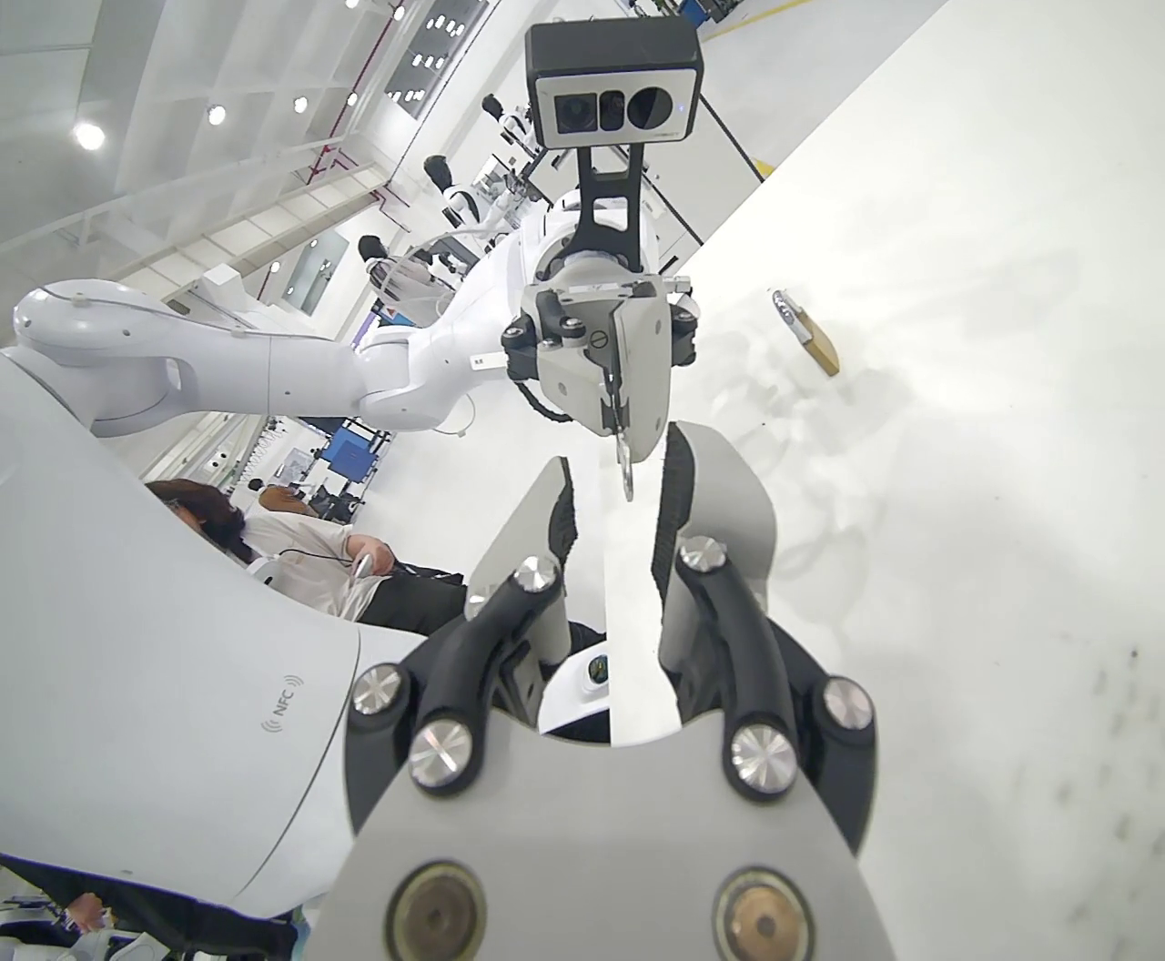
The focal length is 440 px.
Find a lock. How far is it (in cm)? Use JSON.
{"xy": [809, 335], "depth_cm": 27.9}
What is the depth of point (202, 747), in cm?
24.8
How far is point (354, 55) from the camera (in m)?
4.54
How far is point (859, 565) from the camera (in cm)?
21.9
